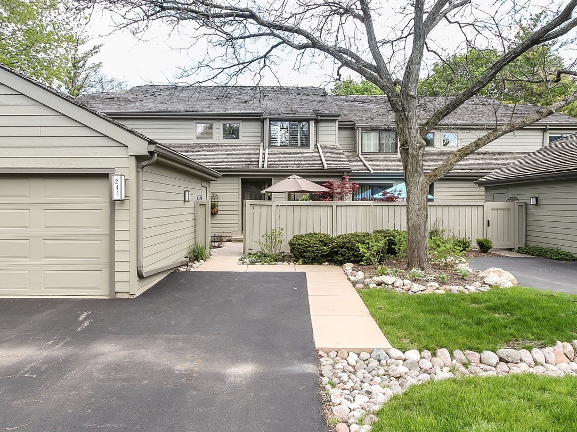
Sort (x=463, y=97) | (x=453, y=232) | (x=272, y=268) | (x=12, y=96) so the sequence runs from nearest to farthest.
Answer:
(x=12, y=96), (x=463, y=97), (x=272, y=268), (x=453, y=232)

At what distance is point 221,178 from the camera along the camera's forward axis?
45.6ft

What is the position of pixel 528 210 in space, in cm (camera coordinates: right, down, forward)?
(801, -20, 1226)

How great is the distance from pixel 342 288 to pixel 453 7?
664 cm

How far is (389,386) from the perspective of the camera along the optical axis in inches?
136

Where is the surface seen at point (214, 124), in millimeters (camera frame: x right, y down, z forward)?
(-3256, -4046, 15423)

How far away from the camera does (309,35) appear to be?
7775 millimetres

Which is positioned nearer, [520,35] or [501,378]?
[501,378]

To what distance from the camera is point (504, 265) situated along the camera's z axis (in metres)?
9.46

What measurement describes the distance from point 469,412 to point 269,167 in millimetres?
11673

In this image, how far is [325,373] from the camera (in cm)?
368

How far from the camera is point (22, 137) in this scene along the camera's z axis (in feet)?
18.9

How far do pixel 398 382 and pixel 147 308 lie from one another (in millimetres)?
3810

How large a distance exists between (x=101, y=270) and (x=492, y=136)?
7886 millimetres

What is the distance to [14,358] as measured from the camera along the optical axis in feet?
12.4

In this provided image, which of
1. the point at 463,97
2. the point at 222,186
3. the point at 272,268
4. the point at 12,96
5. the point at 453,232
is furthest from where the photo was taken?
the point at 222,186

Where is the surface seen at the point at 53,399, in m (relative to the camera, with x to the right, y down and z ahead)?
(-2.02, 1.57, 3.05)

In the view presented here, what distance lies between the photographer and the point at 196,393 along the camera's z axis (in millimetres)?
3197

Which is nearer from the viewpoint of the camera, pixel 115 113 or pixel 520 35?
pixel 520 35

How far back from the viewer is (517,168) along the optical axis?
1335 cm

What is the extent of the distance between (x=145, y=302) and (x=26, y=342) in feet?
5.83

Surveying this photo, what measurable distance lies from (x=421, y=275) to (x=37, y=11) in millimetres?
21640

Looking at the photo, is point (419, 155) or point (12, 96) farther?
point (419, 155)
